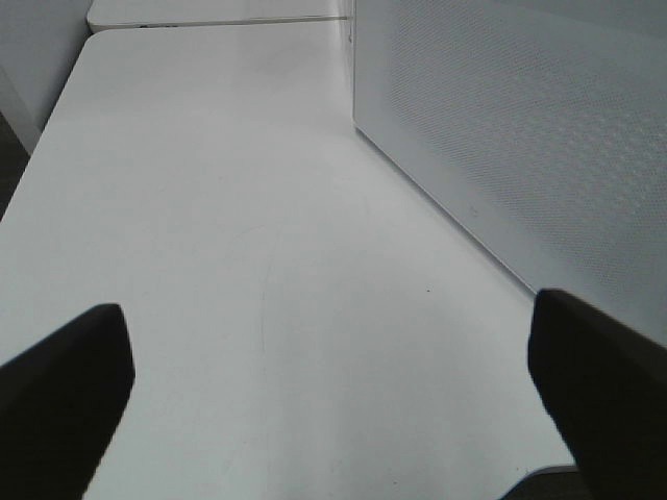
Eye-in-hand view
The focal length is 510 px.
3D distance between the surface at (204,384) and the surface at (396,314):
155mm
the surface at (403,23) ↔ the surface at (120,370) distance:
356mm
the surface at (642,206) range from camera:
291mm
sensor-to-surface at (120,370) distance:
116mm
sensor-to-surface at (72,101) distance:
599mm
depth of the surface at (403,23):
400mm
